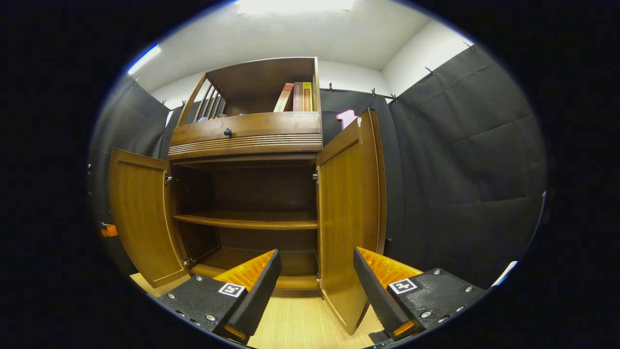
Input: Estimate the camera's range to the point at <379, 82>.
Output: 169.3cm
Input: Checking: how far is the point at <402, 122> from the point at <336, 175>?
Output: 109.3cm
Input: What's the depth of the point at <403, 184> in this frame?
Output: 98.7cm
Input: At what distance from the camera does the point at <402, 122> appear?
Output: 101.0cm
